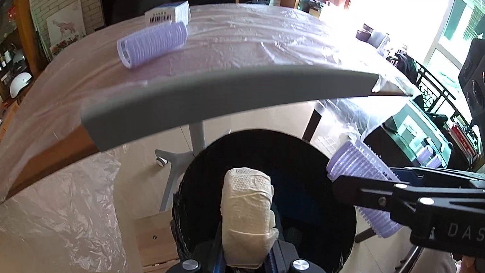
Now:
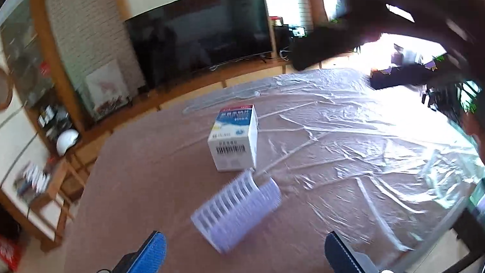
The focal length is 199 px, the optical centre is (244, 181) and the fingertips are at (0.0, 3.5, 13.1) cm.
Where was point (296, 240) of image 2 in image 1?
[194, 61]
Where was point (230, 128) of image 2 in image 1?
[164, 8]
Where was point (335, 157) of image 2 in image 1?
[247, 34]
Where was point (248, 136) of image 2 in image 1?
[175, 10]
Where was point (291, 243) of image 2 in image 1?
[189, 62]
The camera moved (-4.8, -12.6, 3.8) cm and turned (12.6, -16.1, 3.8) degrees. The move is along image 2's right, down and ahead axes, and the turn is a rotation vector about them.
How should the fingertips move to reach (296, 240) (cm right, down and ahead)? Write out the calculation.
In image 1: (194, 61)
Lens distortion: too large to triangulate
Depth ≈ 15.7 cm
Right of the camera ≈ 4.4 cm
Down from the camera ≈ 4.9 cm
From the fingertips = (right, down, depth) − fingertips = (4.4, 4.9, 15.7) − (0.0, 3.5, 13.1) = (4.4, 1.4, 2.6) cm
Would closing now pinch that exact spot? no
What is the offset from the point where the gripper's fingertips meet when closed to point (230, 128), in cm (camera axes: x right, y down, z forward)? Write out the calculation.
In image 1: (164, 8)
Lens distortion: too large to triangulate
Depth ≈ 20.9 cm
Right of the camera = (x − centre x) × depth ÷ focal length = (230 − 244) × 20.9 ÷ 199 = -1.5 cm
Down from the camera = (y − centre y) × depth ÷ focal length = (128 − 181) × 20.9 ÷ 199 = -5.6 cm
From the fingertips = (right, down, depth) − fingertips = (-1.5, -5.6, 20.9) − (0.0, 3.5, 13.1) = (-1.5, -9.1, 7.8) cm
Would closing now pinch that exact spot? no
